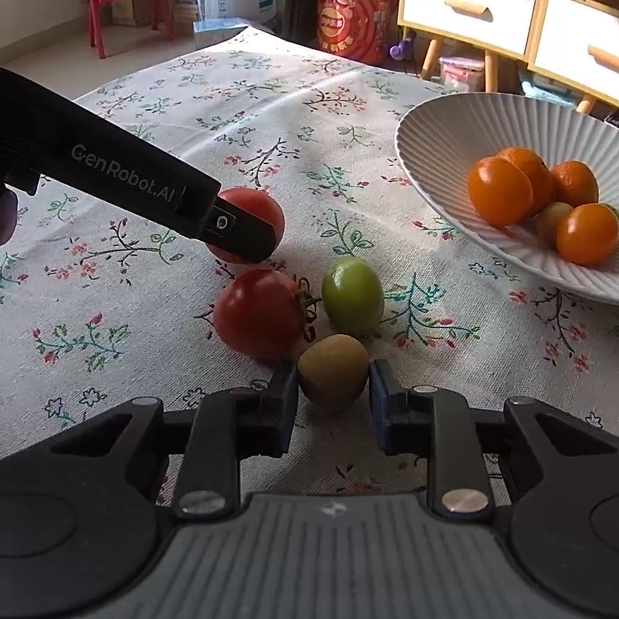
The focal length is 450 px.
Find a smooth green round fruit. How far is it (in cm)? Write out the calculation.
Position in the image: (352, 305)
Edges: (340, 258), (366, 337)
Size in pixels = sqrt((366 - 340)^2 + (337 - 258)^2) = 83 px
True size: about 3.5 cm
Distance = focal length * true size / size in pixels = 450 * 3.5 / 83 = 19.0 cm
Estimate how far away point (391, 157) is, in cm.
29.7
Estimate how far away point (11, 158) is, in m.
0.08
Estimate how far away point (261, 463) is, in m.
0.14
